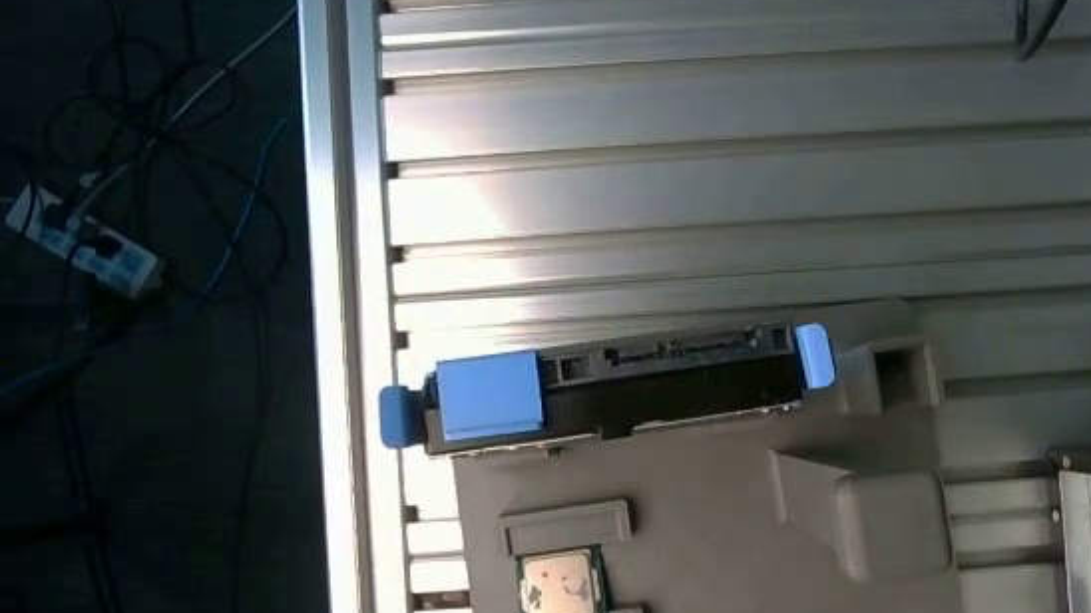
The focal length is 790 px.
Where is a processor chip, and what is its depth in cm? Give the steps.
Location: (560, 590)
Opposite edges: (520, 598), (606, 585)
Size in the image = √((606 - 520)² + (598 - 585)²) = 87 px
Physical size ≈ 3.8 cm
Distance from the camera = focal length × physical size / size in the image = 790 × 3.8 / 87 = 34.5 cm
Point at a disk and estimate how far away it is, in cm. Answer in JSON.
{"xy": [608, 379], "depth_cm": 20.7}
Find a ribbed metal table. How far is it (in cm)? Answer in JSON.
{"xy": [697, 134], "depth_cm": 36.9}
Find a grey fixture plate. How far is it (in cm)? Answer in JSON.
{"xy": [737, 554], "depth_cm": 35.2}
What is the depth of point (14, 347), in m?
1.132
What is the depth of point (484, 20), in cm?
37.0
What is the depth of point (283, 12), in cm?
118.7
